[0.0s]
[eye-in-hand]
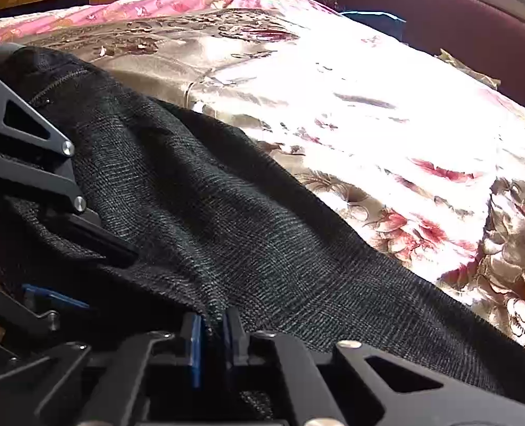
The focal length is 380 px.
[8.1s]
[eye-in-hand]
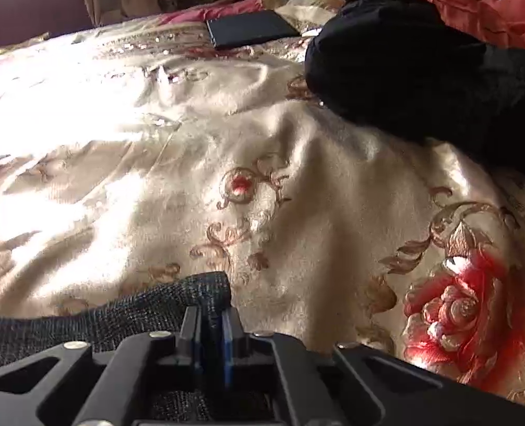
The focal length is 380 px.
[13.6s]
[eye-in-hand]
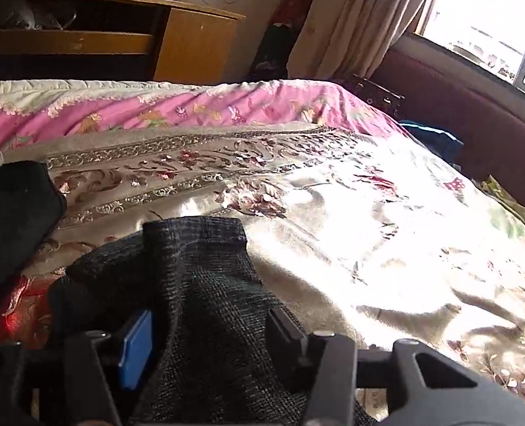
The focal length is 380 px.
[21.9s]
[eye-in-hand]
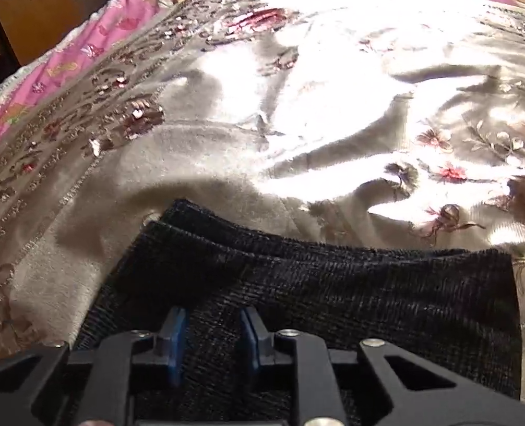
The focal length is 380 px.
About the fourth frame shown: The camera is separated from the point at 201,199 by 11.0 inches.
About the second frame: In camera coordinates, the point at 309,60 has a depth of 13.4 inches.
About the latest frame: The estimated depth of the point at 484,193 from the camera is 10.6 inches.
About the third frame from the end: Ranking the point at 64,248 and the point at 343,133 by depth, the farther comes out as the point at 343,133.
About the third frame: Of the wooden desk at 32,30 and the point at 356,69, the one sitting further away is the point at 356,69.
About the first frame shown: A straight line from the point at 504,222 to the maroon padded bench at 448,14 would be 72.0 inches long.
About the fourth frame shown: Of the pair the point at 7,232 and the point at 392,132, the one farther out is the point at 392,132.
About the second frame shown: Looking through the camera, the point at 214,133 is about 12.7 inches away.
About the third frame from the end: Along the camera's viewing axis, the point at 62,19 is 63.8 inches out.
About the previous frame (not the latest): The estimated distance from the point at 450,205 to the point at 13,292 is 30.8 inches.
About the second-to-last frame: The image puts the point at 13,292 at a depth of 9.1 inches.
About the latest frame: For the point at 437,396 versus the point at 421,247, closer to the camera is the point at 437,396.
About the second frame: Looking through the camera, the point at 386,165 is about 11.4 inches away.
